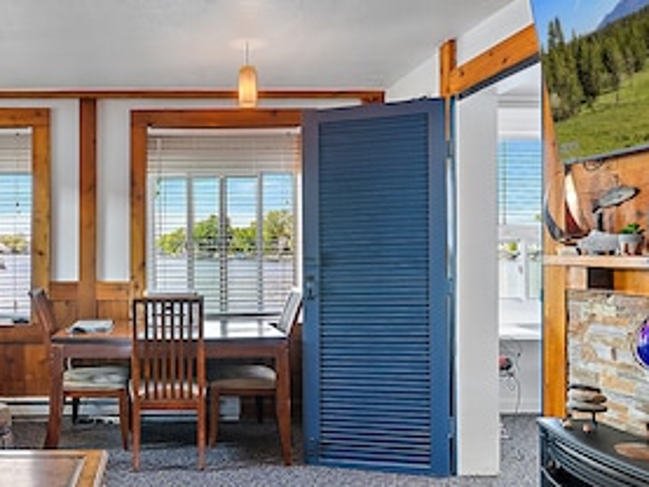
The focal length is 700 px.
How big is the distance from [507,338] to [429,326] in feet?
4.96

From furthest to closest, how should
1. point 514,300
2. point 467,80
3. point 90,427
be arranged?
point 514,300, point 90,427, point 467,80

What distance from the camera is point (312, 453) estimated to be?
4.01 meters

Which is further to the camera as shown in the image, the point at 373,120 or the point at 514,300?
the point at 514,300

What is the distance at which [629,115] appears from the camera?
7.93 feet

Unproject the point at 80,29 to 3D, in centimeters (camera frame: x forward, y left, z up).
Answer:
(342, 124, 110)

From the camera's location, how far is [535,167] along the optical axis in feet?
19.1

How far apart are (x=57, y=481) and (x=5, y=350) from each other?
2.99m

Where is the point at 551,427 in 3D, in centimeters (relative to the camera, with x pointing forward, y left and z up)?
(247, -70, -60)

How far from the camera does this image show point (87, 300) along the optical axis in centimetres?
483

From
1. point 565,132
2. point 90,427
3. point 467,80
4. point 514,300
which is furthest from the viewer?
point 514,300

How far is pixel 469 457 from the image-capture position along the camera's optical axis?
13.1 ft

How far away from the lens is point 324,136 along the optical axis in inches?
162

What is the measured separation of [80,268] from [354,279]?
80.5 inches

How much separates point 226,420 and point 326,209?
5.92ft

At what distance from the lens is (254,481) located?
143 inches

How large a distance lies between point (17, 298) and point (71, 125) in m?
1.33

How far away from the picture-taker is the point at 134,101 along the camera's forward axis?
4.93m

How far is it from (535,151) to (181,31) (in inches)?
125

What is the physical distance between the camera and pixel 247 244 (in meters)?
5.13

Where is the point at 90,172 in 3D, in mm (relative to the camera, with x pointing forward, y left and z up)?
(4807, 1683, 519)

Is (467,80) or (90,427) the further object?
(90,427)

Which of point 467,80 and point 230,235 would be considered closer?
point 467,80
